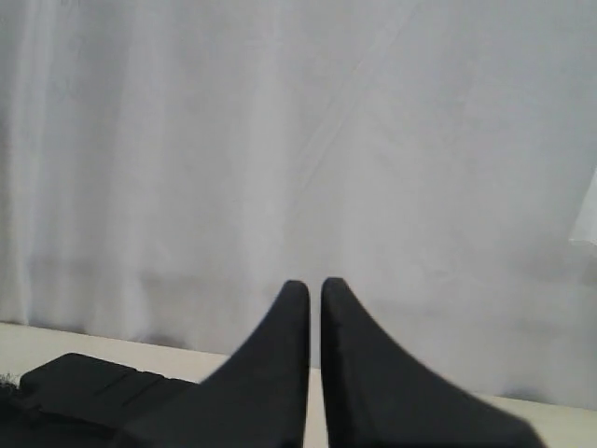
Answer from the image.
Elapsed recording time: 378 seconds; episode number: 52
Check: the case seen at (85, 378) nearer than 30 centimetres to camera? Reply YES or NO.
NO

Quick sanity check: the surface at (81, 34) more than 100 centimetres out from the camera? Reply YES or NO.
NO

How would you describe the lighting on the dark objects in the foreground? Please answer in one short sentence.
The dark foreground objects are dimly lit and show little surface detail.

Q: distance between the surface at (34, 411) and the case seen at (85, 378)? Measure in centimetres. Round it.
approx. 8 centimetres

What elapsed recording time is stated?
378 seconds

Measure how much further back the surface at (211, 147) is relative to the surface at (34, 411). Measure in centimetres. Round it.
approx. 28 centimetres

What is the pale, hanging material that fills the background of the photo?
A white curtain or sheet

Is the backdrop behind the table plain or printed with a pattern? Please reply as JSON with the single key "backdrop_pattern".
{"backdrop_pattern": "plain"}

